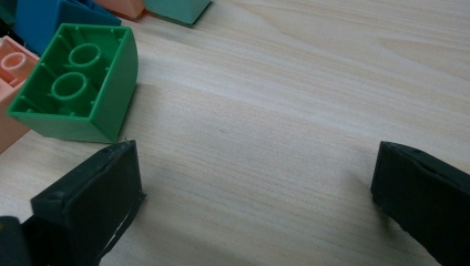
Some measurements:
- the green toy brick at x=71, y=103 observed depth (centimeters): 9.3
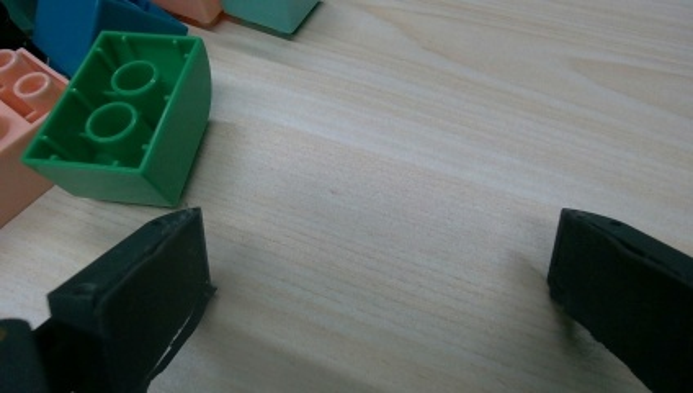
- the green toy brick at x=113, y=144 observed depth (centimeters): 9.3
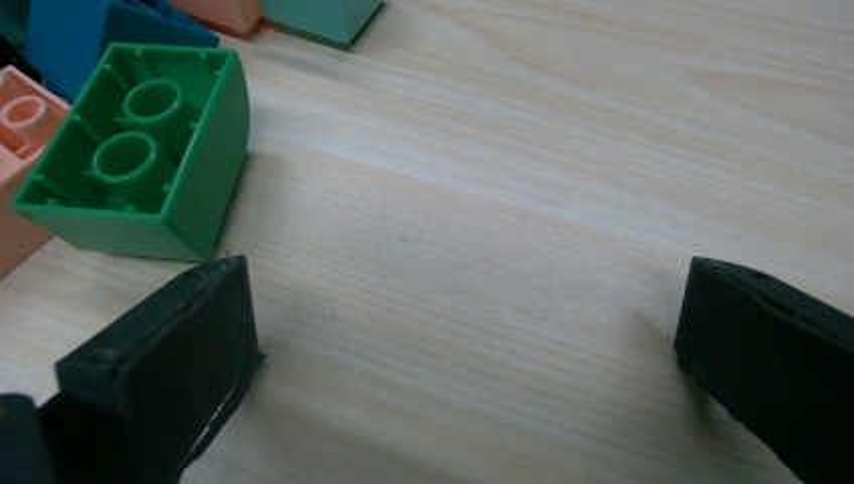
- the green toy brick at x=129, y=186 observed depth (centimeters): 9.2
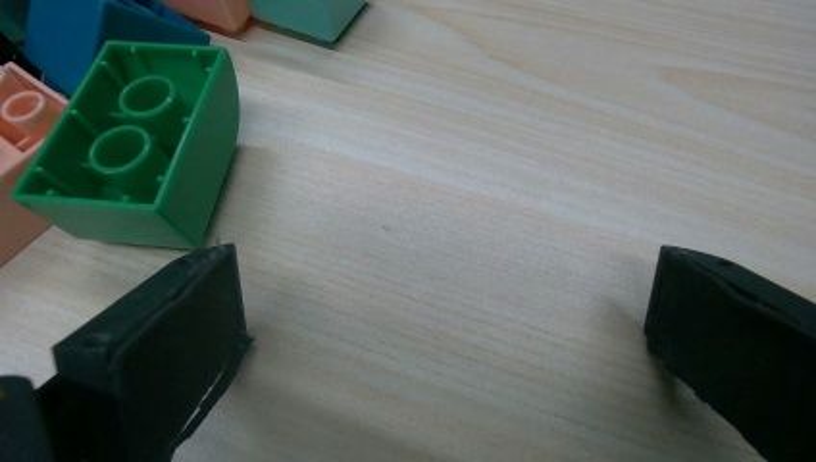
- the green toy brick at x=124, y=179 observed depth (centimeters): 9.3
